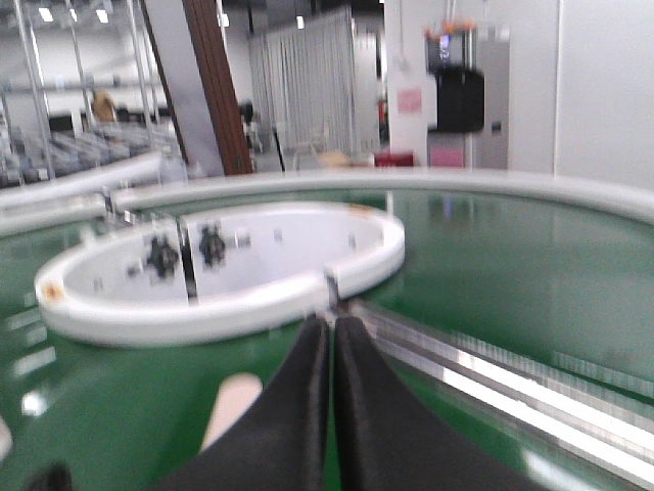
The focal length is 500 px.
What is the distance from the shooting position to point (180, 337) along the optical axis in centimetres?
63.3

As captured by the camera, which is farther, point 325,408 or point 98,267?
point 98,267

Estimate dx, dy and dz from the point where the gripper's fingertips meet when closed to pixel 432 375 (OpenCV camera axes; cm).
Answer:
(11.0, 12.2, 40.5)

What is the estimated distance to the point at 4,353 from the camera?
662 mm

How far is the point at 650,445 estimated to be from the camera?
15.57 inches

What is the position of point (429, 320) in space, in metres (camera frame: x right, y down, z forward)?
(0.133, 0.119, 0.656)

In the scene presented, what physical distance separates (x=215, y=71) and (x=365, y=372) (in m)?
2.097

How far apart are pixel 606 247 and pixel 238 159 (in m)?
1.568

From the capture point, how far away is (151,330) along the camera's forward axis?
63.0 cm

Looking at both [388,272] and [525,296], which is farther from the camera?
[388,272]

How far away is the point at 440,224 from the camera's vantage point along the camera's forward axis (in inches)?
44.14

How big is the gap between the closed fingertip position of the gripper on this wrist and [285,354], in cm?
49.0

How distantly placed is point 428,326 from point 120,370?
14.67 inches

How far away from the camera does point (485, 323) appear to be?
0.634m

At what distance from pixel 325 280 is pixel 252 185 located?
106.5cm

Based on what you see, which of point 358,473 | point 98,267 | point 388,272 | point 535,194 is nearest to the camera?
point 358,473

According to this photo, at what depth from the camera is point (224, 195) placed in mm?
1706

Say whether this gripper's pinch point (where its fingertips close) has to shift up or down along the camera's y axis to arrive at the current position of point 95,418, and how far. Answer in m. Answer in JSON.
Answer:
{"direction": "down", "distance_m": 0.156}

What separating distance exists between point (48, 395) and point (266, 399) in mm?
568

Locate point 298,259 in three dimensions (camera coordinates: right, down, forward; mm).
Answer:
(-65, 70, 1165)

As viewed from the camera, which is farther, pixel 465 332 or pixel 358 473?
pixel 465 332

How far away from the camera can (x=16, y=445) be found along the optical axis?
46.7 centimetres

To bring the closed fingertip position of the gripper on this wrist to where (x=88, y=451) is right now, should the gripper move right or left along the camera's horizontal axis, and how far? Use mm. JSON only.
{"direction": "left", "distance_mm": 211}

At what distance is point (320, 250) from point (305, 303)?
45.7cm

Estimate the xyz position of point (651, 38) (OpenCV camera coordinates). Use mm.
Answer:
(1875, -1104, 2937)

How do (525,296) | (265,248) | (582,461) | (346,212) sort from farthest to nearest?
(265,248), (346,212), (525,296), (582,461)

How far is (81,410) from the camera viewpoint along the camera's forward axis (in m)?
0.514
